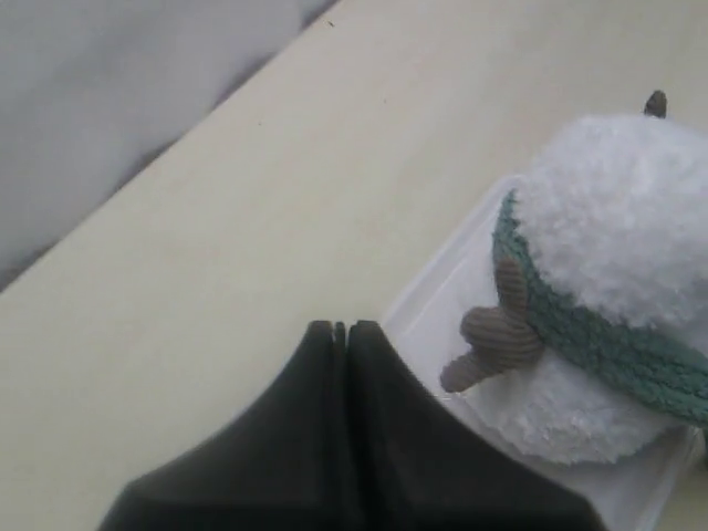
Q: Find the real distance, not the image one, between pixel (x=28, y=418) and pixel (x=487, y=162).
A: 42.3 centimeters
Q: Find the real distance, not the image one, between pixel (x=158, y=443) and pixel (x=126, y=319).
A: 11.6 centimeters
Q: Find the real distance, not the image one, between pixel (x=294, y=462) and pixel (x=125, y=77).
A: 52.5 centimeters
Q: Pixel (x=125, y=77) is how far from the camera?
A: 51.3 centimeters
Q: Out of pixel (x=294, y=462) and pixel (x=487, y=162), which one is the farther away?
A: Pixel (x=487, y=162)
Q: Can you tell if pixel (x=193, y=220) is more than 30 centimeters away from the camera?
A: Yes
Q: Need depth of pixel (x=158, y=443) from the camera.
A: 37.9 centimeters
